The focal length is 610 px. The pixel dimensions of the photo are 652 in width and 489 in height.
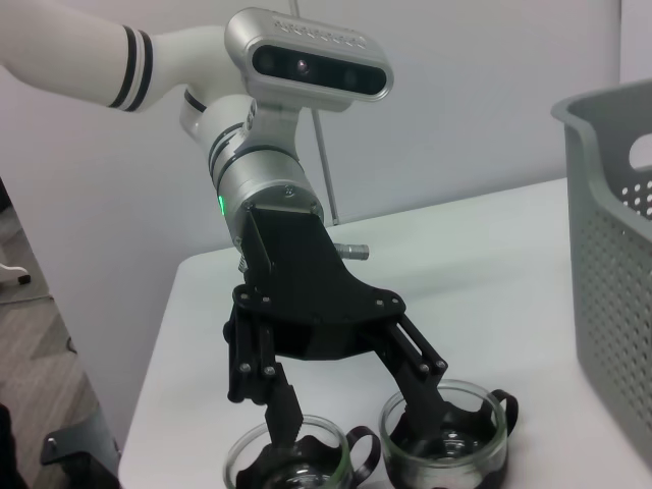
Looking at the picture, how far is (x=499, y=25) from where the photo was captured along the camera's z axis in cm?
72.5

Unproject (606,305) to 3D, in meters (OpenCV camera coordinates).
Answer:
(0.170, 0.036, 0.385)

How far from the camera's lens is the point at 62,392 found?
2001 millimetres

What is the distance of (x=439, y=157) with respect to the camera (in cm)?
78.9

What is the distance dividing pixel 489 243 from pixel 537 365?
8.82 inches

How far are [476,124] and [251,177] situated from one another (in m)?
0.48

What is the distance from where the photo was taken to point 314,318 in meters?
0.29

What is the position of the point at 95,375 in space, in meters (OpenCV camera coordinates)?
(-0.349, 0.188, 0.916)

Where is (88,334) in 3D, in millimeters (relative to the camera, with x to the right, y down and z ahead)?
(-348, 124, 885)

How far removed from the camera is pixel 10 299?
2755 millimetres

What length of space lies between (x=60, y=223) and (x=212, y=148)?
48.7 centimetres

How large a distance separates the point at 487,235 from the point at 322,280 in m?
0.42

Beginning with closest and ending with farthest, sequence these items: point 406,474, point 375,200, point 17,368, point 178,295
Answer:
1. point 406,474
2. point 178,295
3. point 375,200
4. point 17,368

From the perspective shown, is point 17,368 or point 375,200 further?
point 17,368

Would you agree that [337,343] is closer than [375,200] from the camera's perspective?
Yes

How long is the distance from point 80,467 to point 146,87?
137.5cm

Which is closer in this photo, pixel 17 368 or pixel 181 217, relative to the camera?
pixel 181 217

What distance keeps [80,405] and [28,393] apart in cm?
25.6

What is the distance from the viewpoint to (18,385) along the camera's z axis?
6.876 ft

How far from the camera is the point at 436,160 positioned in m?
0.79

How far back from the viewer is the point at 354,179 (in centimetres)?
78.8

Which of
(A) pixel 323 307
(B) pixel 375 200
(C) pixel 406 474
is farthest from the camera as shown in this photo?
(B) pixel 375 200

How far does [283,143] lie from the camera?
39.1cm
